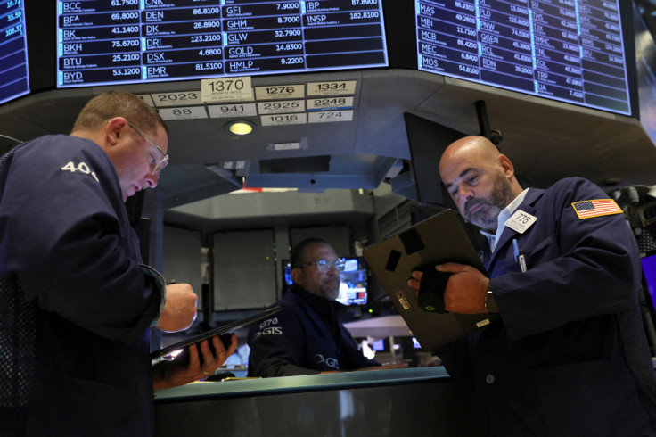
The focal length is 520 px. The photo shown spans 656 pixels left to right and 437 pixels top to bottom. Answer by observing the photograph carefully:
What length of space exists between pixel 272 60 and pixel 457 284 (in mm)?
1526

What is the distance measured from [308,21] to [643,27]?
3.80 meters

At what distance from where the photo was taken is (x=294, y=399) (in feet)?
5.28

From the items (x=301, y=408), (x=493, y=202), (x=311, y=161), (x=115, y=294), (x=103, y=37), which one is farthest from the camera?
(x=311, y=161)

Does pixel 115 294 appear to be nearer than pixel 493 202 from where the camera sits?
Yes

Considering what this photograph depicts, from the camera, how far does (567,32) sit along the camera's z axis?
3.01 meters

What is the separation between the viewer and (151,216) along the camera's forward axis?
12.5 ft

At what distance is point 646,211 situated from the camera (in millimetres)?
2758

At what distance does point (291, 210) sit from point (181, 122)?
129 inches

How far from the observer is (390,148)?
127 inches

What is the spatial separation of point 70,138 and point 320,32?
1.56 meters

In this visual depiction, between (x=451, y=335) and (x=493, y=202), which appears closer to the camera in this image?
(x=451, y=335)

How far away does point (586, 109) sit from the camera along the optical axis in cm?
288

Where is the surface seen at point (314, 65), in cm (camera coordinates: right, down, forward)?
(-7, -73, 248)

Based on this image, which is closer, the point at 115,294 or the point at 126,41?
the point at 115,294

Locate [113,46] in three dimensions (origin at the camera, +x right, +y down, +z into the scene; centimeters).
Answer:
(-102, -82, 248)

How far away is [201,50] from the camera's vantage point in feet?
8.11

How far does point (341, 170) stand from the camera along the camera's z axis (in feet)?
13.2

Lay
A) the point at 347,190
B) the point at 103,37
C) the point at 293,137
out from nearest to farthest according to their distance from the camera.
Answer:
the point at 103,37 < the point at 293,137 < the point at 347,190

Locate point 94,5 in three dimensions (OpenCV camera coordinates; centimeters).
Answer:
(-113, -102, 250)

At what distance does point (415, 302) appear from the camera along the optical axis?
162 centimetres

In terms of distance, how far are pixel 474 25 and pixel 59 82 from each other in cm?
208

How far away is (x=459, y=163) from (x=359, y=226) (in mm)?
4306
